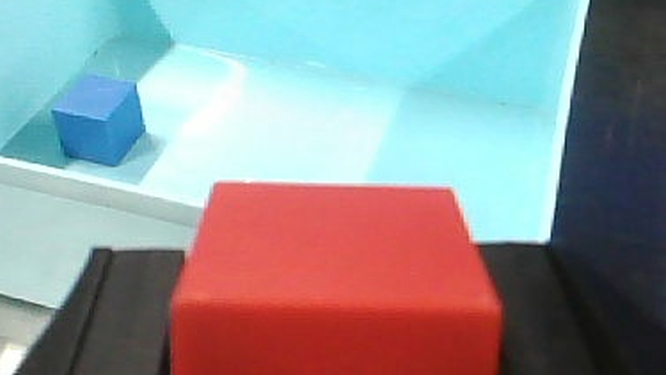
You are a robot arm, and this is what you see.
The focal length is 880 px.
If the gripper traveled in a straight line from the camera to each object, which trip would be longer, the small blue cube seen at column 95, row 118 or the red cube seen at column 334, row 352?
the small blue cube

When painting this scene from back to front, would the small blue cube seen at column 95, row 118 be painted after the red cube seen at column 334, row 352?
no

If a crop mistakenly cut the small blue cube seen at column 95, row 118 out of the photo, which half was kept, right or left?
right

Which side of the photo is the small blue cube seen at column 95, row 118 not on, left or right?
right

